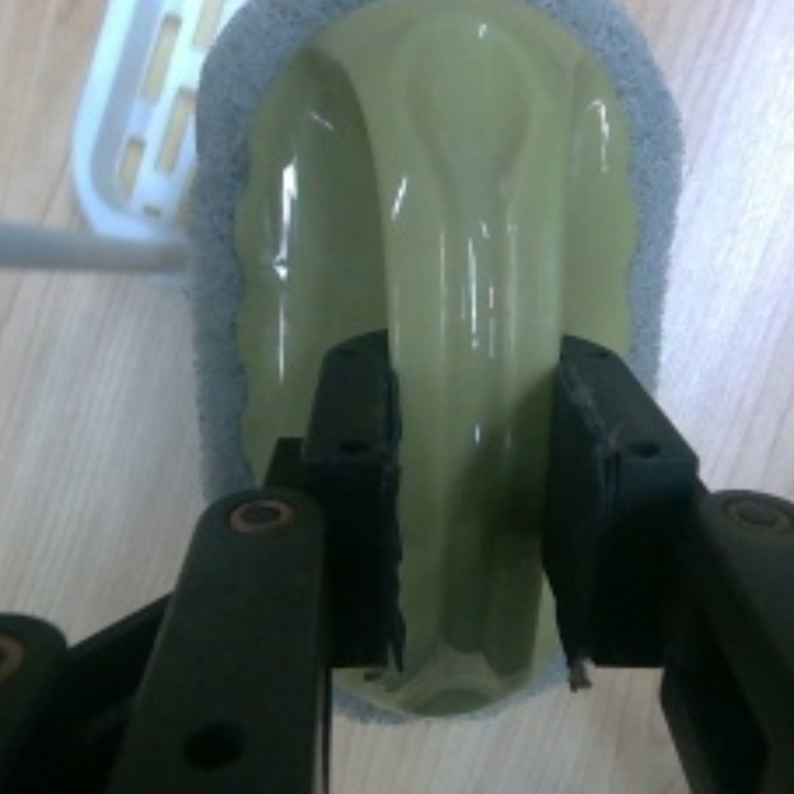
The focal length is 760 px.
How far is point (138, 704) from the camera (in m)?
0.052
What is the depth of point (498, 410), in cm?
9.2
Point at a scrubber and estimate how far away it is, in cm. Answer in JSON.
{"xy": [438, 180], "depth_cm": 8.6}
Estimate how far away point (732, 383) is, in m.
0.204
